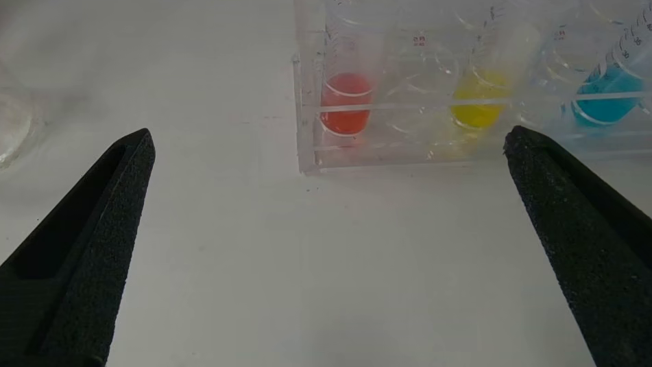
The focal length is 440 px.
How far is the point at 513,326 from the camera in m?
0.249

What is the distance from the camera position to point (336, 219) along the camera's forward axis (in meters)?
0.267

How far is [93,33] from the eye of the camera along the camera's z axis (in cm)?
31.2

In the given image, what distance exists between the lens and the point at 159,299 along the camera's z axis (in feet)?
0.795

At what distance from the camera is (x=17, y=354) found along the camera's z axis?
0.059m

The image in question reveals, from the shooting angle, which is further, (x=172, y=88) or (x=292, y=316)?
(x=172, y=88)

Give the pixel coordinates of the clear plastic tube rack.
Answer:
[309, 119]

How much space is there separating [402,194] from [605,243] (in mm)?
191

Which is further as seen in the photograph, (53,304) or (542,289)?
(542,289)

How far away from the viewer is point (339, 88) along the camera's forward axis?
242mm

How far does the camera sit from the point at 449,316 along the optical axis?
0.817ft

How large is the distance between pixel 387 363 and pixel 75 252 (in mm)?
196

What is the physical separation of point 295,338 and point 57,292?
0.184m

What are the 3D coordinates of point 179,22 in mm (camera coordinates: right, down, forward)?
(-111, -122, 320)

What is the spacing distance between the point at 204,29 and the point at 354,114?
0.475 ft

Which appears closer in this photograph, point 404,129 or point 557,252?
point 557,252

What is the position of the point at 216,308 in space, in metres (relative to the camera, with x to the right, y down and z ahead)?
(-0.060, 0.068, 0.242)

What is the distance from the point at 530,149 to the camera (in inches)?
4.38
